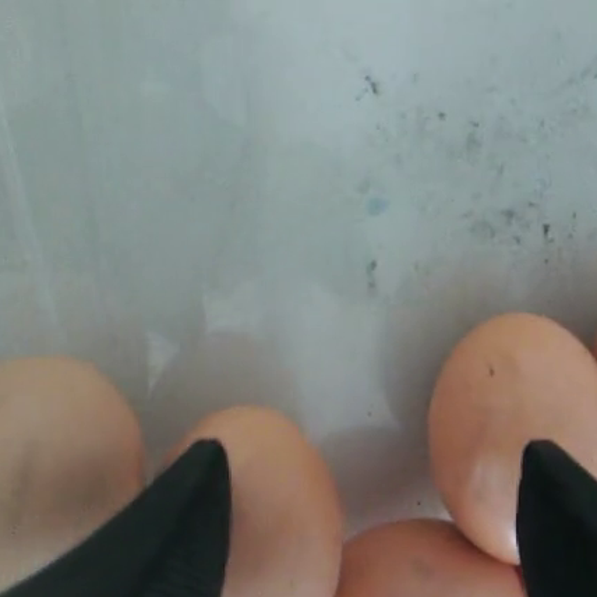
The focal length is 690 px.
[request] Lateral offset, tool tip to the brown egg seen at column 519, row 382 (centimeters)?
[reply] right 3.0
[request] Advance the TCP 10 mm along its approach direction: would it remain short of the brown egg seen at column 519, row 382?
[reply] yes
